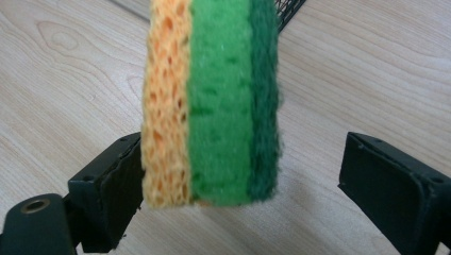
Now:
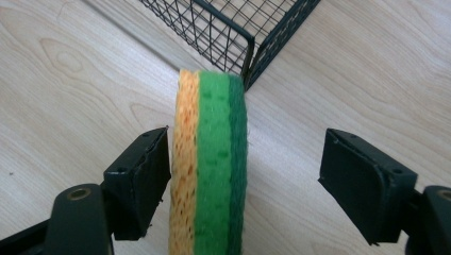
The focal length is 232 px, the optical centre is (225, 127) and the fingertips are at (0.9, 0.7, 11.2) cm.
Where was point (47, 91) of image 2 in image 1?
[37, 70]
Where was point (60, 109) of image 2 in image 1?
[49, 88]
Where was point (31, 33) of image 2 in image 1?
[29, 18]
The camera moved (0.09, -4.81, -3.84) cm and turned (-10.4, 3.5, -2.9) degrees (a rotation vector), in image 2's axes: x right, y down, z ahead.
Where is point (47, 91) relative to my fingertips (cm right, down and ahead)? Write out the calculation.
Same point in image 1: (37, 70)
Lens distortion: small
Corrected for the turn = (37, 70) rotated by (10.4, -3.5, 2.9) degrees = (2, 7)
Parallax in y = 7 - 91 = -84 px
Pixels from centre = 7 - 127 = -120 px
Depth = (focal length · move down - pixels from centre · move ahead) / parallax = (232 · (-4.81) - (-120) · (-3.84)) / (-84) = (-1115.92 - 460.8) / (-84) = -1576.72 / (-84) = 18.8 cm
Right of the camera ≈ -14.6 cm
Down from the camera ≈ -2.9 cm
From the fingertips = (right, down, depth) - fingertips = (-14.6, -2.9, 18.8) - (0.9, 0.7, 11.2) = (-15.5, -3.6, 7.6) cm
Between the fingers? no
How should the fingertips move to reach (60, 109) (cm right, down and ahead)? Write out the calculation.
Same point in image 1: (49, 88)
Lens distortion: small
Corrected for the turn = (49, 88) rotated by (10.4, -3.5, 2.9) degrees = (19, 29)
Parallax in y = 29 - 109 = -80 px
Pixels from centre = 29 - 127 = -98 px
Depth = (focal length · move down - pixels from centre · move ahead) / parallax = (232 · (-4.81) - (-98) · (-3.84)) / (-80) = (-1115.92 - 376.32) / (-80) = -1492.24 / (-80) = 18.7 cm
Right of the camera = (x - centre x) · depth / focal length = (60 - 225) · 18.7 / 232 = -13.3 cm
Down from the camera = (y - centre y) · depth / focal length = (109 - 127) · 18.7 / 232 = -1.5 cm
From the fingertips = (right, down, depth) - fingertips = (-13.3, -1.5, 18.7) - (0.9, 0.7, 11.2) = (-14.2, -2.2, 7.5) cm
Between the fingers? no
